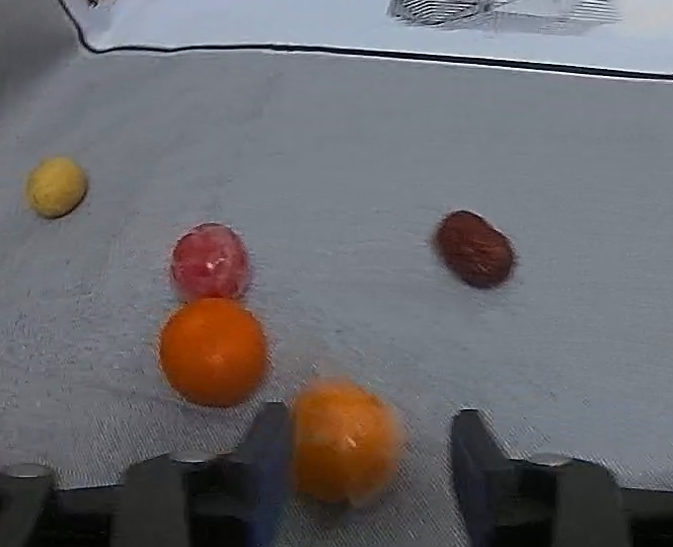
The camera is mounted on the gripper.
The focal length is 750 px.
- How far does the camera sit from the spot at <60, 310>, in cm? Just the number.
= 29.7
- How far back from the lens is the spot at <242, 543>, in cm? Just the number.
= 9.9
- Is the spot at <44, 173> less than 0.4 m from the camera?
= yep
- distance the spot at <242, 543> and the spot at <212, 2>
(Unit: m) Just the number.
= 0.386
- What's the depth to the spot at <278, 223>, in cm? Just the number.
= 31.0
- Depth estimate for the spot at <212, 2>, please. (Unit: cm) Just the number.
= 42.5
